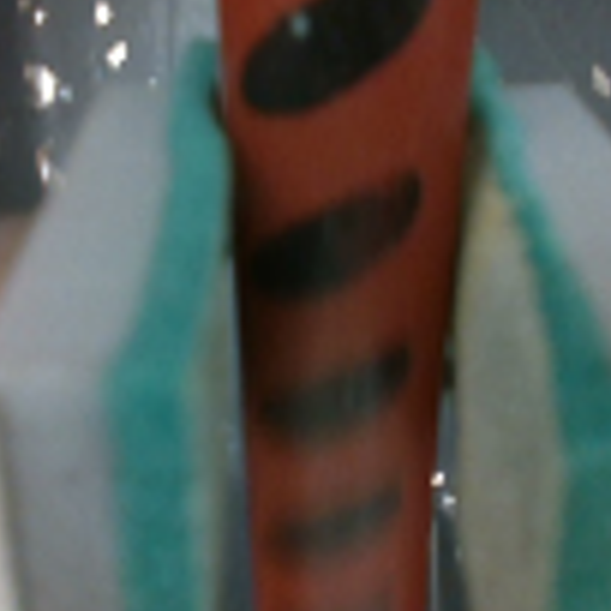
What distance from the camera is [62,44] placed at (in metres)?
0.177

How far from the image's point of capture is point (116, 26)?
177 mm

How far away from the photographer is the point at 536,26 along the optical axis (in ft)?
0.613

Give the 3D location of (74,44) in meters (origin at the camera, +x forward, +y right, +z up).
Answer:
(0.177, -0.056, 0.047)

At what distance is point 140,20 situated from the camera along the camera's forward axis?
17.7 centimetres

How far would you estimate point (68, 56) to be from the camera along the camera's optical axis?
0.582 feet

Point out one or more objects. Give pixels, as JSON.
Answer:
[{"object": "sausage", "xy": [344, 140]}]

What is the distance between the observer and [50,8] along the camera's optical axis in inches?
6.88

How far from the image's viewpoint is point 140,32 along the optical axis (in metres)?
0.178

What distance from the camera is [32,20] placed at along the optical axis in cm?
17.5

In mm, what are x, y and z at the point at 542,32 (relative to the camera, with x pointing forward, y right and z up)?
(187, 59, 51)
